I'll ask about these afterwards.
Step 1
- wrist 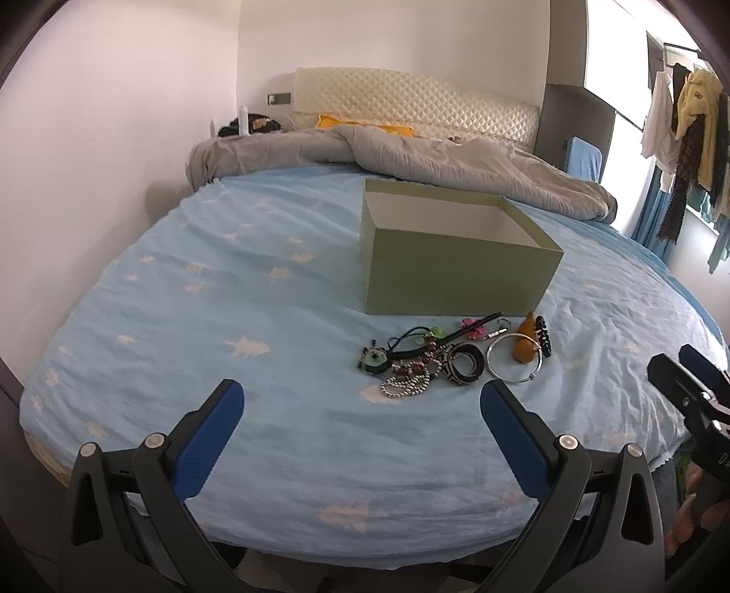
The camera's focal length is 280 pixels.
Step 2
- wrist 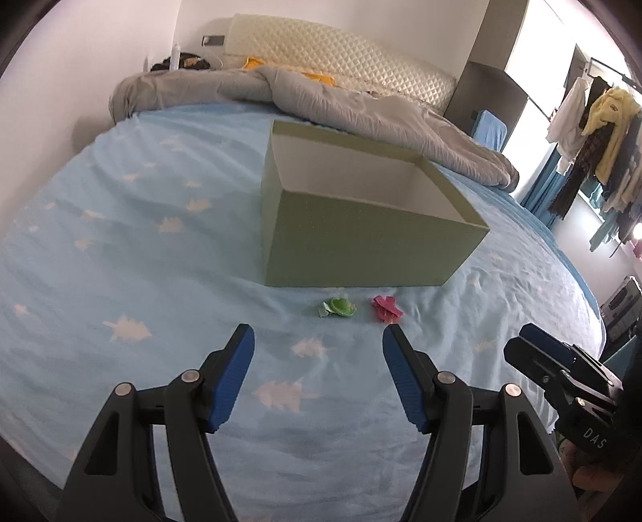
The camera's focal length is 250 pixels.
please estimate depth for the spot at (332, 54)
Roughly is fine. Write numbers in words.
One hundred twenty-two centimetres
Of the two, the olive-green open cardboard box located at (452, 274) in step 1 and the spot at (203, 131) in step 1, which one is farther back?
The spot at (203, 131) in step 1
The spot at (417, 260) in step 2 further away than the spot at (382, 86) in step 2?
No
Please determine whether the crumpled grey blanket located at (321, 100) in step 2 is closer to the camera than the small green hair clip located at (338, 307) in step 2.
No
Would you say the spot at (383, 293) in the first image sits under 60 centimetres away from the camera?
Yes
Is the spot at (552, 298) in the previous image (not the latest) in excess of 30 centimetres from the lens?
Yes
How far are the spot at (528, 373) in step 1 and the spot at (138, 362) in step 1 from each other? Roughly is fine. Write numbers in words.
Forty-two centimetres
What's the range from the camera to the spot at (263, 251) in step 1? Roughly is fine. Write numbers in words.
Forty-one centimetres
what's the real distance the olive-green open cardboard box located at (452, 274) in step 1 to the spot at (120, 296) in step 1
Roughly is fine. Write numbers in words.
Forty-six centimetres
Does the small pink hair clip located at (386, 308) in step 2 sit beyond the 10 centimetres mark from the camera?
Yes
